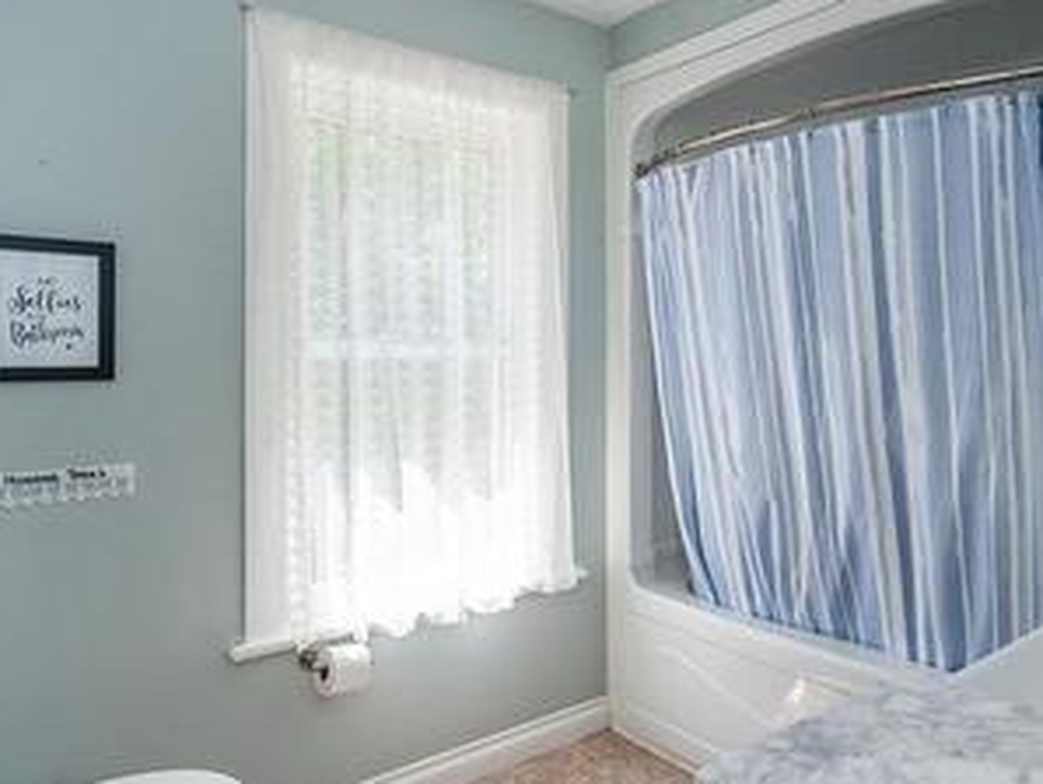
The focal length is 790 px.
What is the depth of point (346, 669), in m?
2.05
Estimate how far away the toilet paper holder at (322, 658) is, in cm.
205.9
